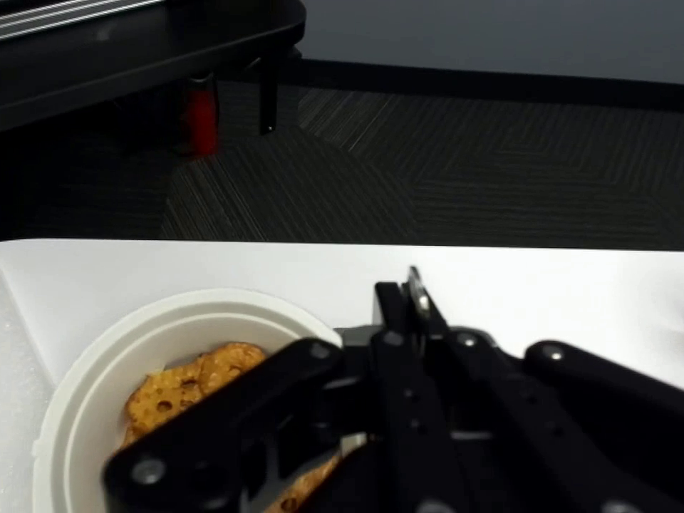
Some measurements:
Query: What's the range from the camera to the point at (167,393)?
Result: Approximately 10.2 inches.
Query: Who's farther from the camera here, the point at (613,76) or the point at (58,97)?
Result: The point at (613,76).
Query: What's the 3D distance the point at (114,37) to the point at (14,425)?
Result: Approximately 9.1 inches.
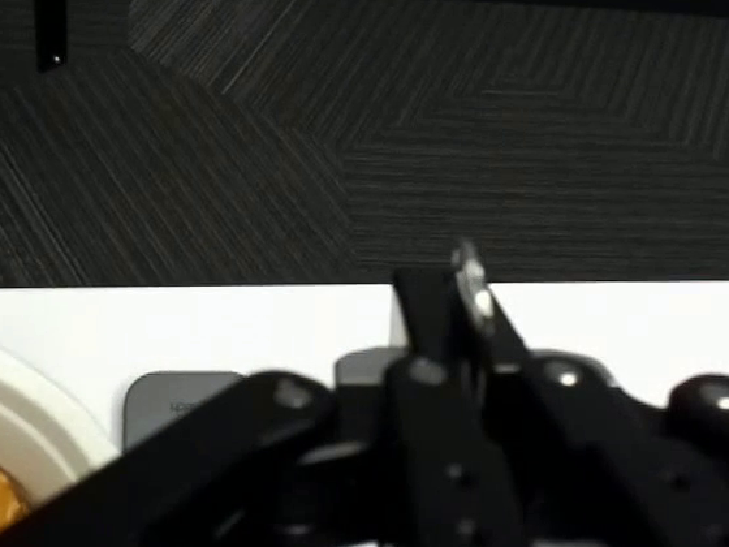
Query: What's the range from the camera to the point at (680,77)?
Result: Approximately 65.5 inches.
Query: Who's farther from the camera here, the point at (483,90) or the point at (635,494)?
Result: The point at (483,90).
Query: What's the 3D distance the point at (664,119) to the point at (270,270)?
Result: Approximately 28.9 inches.
